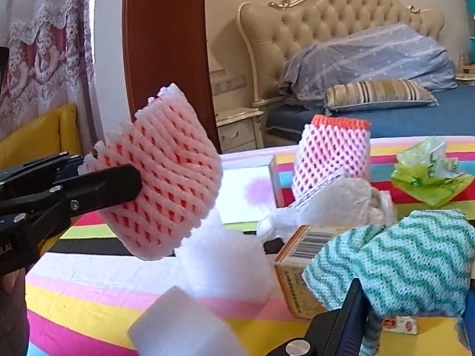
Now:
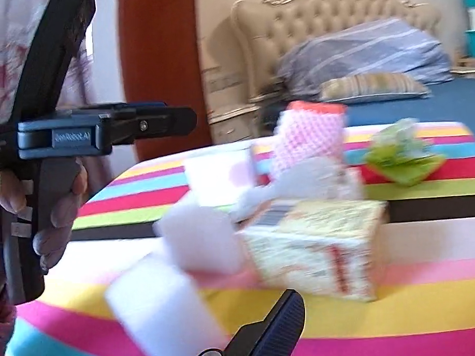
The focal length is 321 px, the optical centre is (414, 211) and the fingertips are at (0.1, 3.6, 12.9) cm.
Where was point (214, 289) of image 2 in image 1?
[243, 319]
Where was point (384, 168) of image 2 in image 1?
[413, 188]
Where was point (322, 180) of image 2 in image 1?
[357, 205]
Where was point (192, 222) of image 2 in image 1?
[220, 248]
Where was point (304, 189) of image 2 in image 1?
[339, 215]
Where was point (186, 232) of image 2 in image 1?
[214, 259]
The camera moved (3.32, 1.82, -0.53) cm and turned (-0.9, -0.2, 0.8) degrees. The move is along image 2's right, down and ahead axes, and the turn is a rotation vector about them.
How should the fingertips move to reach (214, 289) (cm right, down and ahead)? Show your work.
Same point in image 1: (243, 319)
Lens distortion: too large to triangulate
Estimated depth ≈ 22.0 cm
Right of the camera ≈ -16.4 cm
Down from the camera ≈ 6.4 cm
From the fingertips = (right, down, depth) - fingertips = (-16.4, 6.4, 22.0) - (0.1, 3.6, 12.9) = (-16.5, 2.8, 9.1) cm
Between the fingers? no
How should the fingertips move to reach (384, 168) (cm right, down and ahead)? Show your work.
Same point in image 1: (413, 188)
Lens distortion: small
Without the rotation = (413, 188) rotated by (0.9, 0.2, -0.8) degrees = (414, 183)
Shift in x = 414 - 384 = 30 px
Pixels from centre = 414 - 414 = 0 px
Depth = (focal length * move right - pixels from centre * move ahead) / shift = (321 * 3.32 - 0 * (-0.53)) / 30 = (1065.72 - 0) / 30 = 1065.72 / 30 = 35.5 cm
Right of the camera = (x - centre x) * depth / focal length = (384 - 414) * 35.5 / 321 = -3.3 cm
Down from the camera = (y - centre y) * depth / focal length = (168 - 211) * 35.5 / 321 = -4.8 cm
From the fingertips = (right, down, depth) - fingertips = (-3.3, -4.8, 35.5) - (0.1, 3.6, 12.9) = (-3.4, -8.4, 22.6) cm
Between the fingers? no
